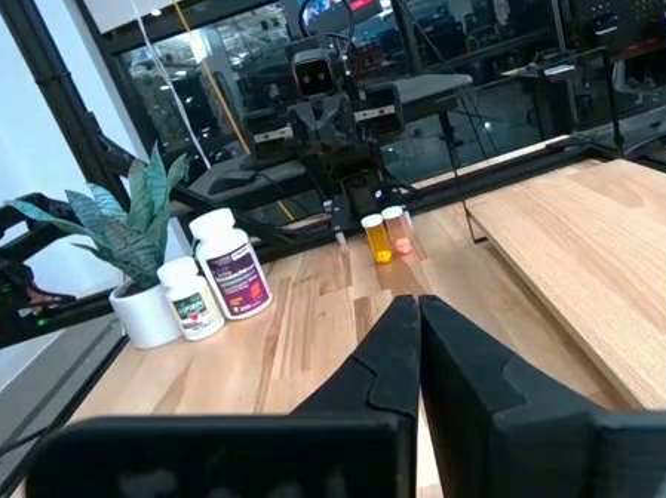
Express, in the camera's frame, the shift needed to bring the smaller white bottle at column 187, row 292 to the location of the white cap at column 217, row 221: left/right, up/down, forward/back. Use inches.
right 1.2 / up 3.3 / forward 0.4

Would you say the smaller white bottle is narrower than 3 in? (yes/no)
yes

